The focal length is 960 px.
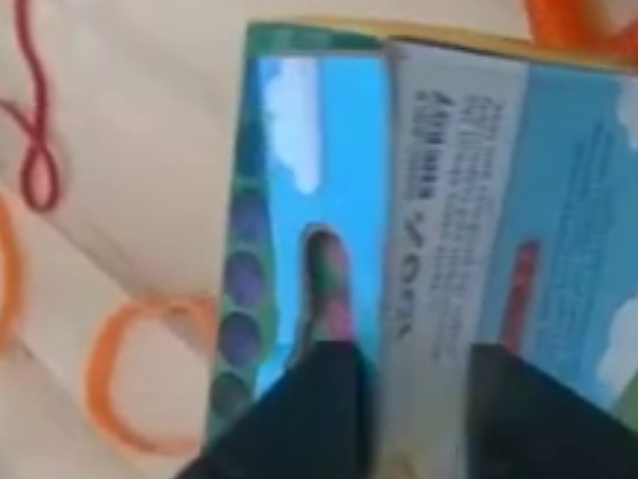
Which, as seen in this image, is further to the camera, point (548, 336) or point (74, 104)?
point (74, 104)

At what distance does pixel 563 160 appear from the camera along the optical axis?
0.109 metres

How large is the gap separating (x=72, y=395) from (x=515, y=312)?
23.1 cm

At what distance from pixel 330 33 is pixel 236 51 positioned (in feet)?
0.524

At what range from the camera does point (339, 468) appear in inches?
3.08

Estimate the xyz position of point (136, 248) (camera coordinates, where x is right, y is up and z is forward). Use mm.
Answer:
(-54, -2, 284)

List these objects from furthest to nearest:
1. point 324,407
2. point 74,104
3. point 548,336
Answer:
1. point 74,104
2. point 548,336
3. point 324,407

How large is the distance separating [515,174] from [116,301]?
20.8 centimetres

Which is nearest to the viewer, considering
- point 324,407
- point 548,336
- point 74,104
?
point 324,407

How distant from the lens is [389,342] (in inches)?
3.82

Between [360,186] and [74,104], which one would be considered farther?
[74,104]

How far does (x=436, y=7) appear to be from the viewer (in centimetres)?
20.9

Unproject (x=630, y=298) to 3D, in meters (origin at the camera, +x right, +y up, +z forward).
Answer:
(0.041, -0.008, 0.123)

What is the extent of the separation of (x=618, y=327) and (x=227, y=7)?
6.41 inches

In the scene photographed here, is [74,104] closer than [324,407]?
No

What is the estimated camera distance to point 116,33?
0.287 metres

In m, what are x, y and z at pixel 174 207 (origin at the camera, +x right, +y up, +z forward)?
(-0.041, 0.009, 0.272)

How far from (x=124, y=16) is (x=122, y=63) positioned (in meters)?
0.014

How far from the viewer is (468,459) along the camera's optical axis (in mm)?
103

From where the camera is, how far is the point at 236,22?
0.825 ft

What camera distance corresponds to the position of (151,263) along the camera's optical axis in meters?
0.280

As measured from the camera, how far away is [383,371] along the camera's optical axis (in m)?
0.097
